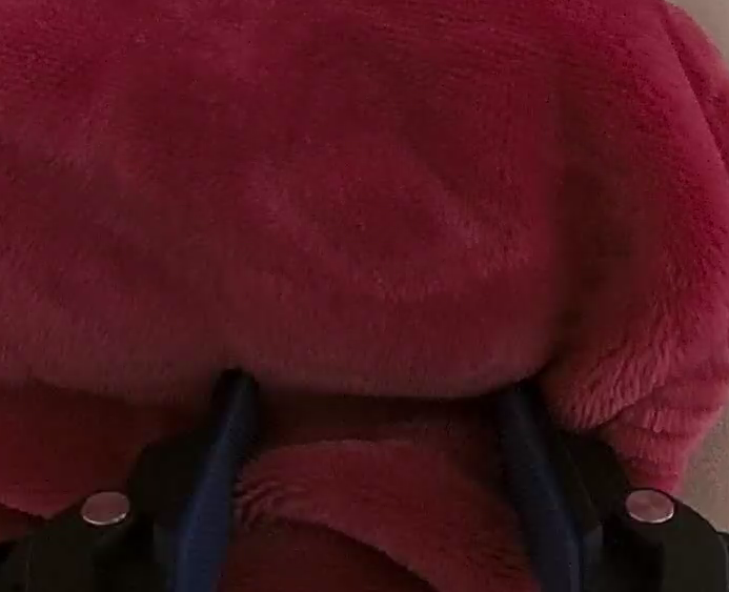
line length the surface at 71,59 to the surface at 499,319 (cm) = 8.2
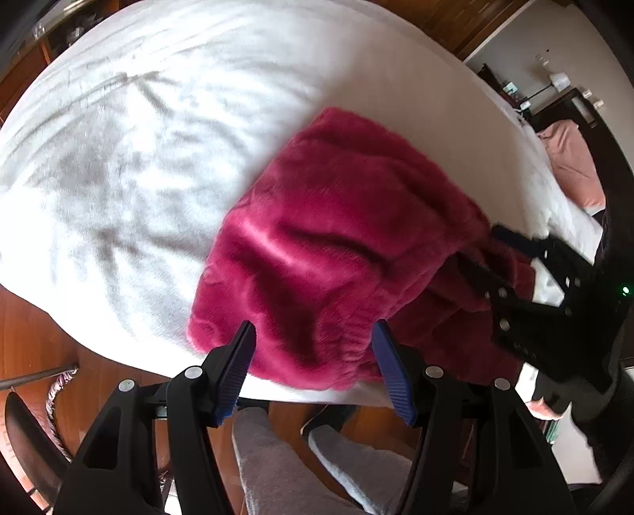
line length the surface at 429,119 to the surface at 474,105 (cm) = 22.9
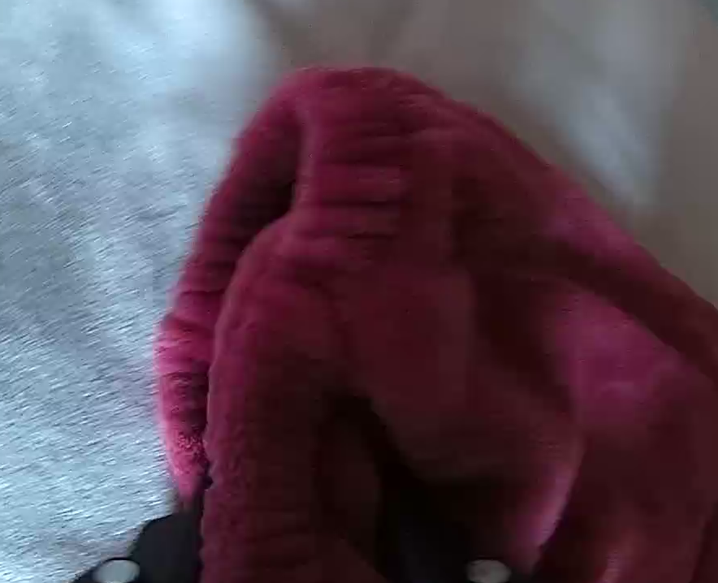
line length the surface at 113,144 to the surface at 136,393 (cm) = 8.1
